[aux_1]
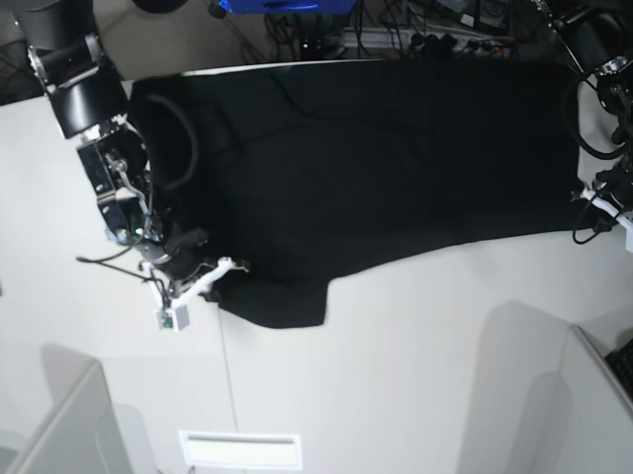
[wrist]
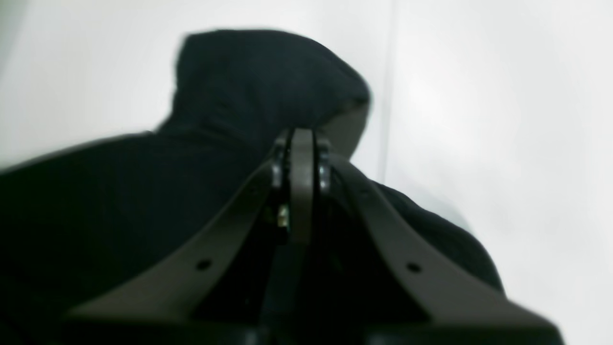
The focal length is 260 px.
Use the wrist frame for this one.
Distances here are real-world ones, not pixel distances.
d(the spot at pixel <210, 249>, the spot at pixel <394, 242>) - 0.04 metres
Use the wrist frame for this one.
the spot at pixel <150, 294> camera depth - 0.05 metres
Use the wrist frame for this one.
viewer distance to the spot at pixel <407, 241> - 0.07 metres
